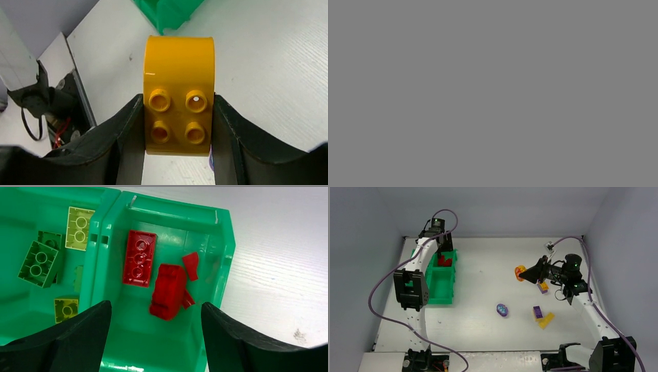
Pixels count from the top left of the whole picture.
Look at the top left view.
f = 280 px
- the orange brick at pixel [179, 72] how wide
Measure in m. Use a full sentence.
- The span of the orange brick at pixel [179, 72] from edge to edge is 0.031 m.
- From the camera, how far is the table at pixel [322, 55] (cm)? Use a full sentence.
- From the lens, the table at pixel [322, 55] is about 36.4 cm away.
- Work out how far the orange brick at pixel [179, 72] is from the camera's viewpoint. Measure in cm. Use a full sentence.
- The orange brick at pixel [179, 72] sits 12.4 cm from the camera.
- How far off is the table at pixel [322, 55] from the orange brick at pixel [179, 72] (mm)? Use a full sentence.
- The direct distance between the orange brick at pixel [179, 72] and the table at pixel [322, 55] works out to 306 mm.
